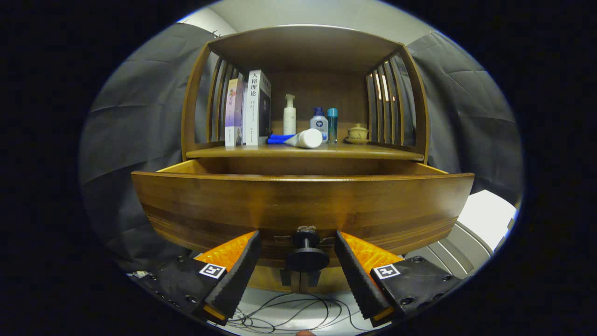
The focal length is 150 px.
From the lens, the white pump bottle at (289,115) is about 0.471 metres away.
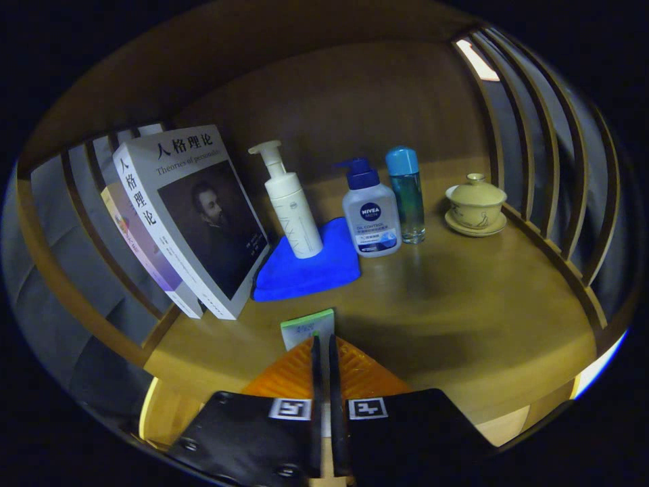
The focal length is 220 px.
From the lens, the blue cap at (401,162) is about 0.210 metres away.
